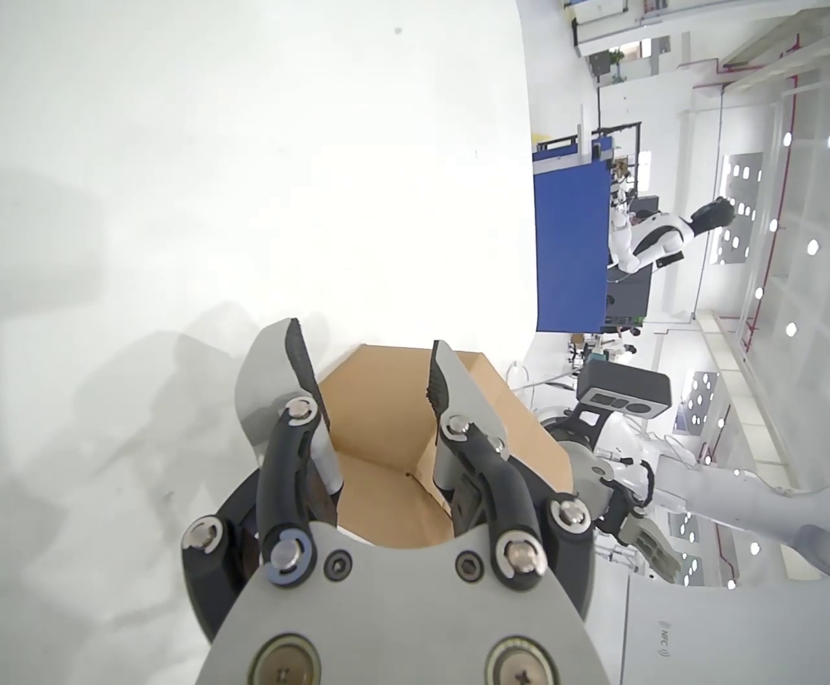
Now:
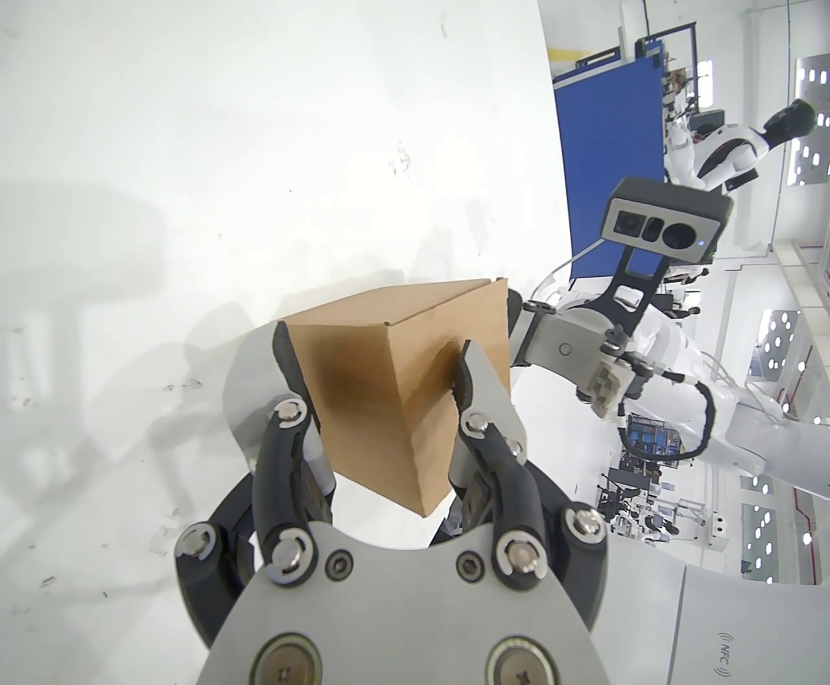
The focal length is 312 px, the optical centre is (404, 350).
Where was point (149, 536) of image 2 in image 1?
hidden
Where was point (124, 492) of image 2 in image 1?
hidden
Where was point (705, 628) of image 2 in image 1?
[648, 620]
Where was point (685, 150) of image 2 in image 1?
[624, 232]
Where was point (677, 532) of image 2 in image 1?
hidden
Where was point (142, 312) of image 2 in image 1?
[321, 344]
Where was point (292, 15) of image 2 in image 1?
[405, 152]
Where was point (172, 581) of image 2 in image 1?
hidden
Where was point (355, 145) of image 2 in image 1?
[425, 238]
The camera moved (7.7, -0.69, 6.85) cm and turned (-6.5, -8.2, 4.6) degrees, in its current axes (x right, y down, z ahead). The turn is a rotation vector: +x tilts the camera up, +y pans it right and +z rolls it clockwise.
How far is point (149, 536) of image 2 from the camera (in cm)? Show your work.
In image 1: hidden, so can't triangulate
Depth by eye ≈ 11.8 cm
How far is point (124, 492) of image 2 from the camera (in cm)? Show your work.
In image 1: hidden, so can't triangulate
Depth by eye ≈ 11.1 cm
